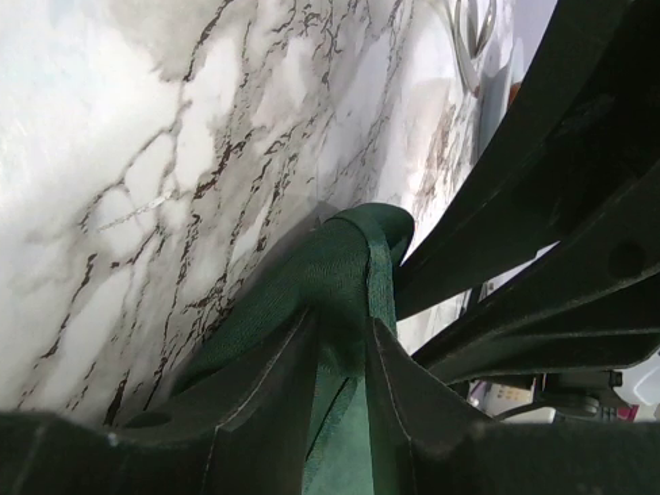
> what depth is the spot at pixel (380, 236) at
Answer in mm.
157 millimetres.
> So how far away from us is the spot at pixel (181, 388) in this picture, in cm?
10.9 centimetres.
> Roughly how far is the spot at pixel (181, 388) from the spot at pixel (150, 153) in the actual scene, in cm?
4.8 centimetres.
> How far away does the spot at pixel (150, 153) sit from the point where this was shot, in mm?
93 millimetres.
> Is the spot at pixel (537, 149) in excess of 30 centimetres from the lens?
No.
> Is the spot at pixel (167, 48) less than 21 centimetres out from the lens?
Yes.
